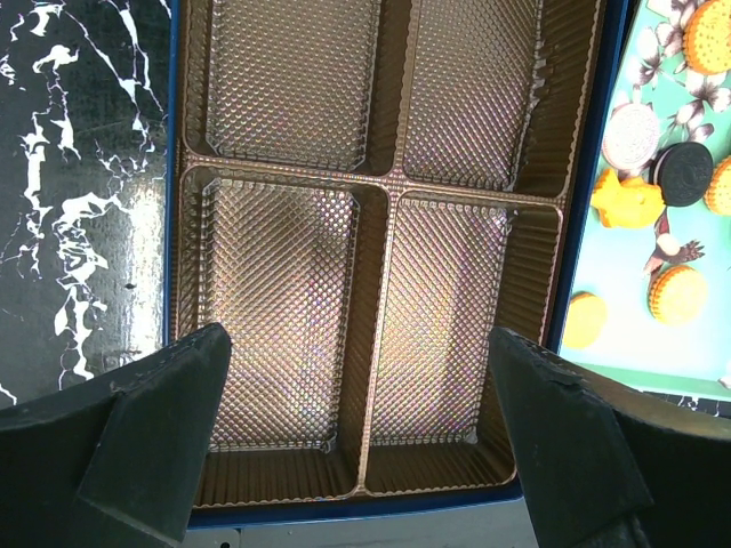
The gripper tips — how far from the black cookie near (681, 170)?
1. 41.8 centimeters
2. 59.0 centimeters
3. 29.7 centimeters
3
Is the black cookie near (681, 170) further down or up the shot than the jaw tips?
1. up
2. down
1
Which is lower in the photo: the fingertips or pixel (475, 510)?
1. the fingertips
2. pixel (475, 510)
2
